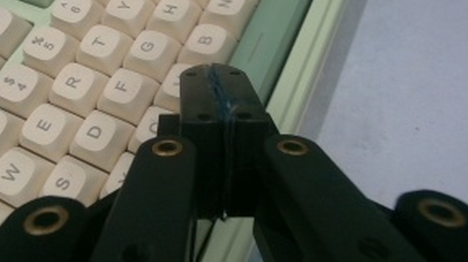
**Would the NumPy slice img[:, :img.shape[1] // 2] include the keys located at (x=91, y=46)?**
yes

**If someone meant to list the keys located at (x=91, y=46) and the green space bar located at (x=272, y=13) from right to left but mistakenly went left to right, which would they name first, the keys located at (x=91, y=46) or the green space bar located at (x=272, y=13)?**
the keys

